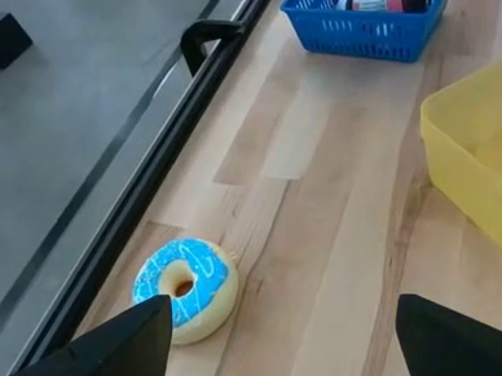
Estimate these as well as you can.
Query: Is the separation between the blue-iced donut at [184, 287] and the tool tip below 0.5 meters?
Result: Yes.
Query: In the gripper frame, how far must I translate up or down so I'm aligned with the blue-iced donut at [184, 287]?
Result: Down: 0.093 meters.
